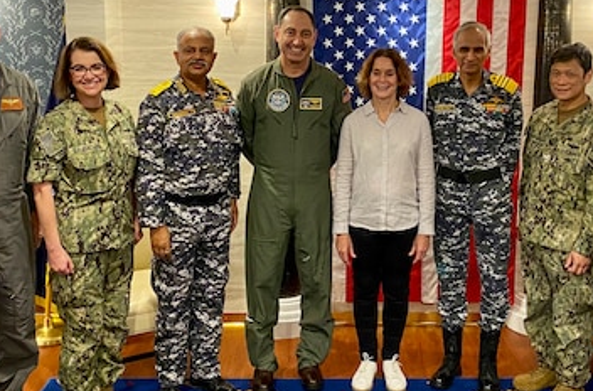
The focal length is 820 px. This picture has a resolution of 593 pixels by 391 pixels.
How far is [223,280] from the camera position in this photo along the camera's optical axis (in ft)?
12.6

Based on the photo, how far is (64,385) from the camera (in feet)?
11.9

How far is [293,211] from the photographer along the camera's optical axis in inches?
150

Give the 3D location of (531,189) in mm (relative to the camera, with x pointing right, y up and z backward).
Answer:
(1070, 27, -3670)

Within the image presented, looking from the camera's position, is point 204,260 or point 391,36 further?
point 391,36

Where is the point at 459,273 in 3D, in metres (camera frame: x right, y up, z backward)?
(0.79, -0.38, -3.93)

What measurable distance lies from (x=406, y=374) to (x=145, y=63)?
7.91 feet

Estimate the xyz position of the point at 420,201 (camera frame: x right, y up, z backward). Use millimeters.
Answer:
(577, -27, -3777)

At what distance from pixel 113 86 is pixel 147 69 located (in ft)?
4.96

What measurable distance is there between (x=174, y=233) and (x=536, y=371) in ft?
6.22

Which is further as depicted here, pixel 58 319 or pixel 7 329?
pixel 58 319

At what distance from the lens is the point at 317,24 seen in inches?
192

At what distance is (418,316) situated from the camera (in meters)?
5.10

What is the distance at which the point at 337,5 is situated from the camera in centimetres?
484

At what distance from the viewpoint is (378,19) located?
484 cm

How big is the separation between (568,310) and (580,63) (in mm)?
1097

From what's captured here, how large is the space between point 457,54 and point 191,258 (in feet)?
5.05

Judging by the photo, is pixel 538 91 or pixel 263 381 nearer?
pixel 263 381

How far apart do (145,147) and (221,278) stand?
74 cm

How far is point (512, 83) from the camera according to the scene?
12.4ft

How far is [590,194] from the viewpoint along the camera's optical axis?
3.44 meters
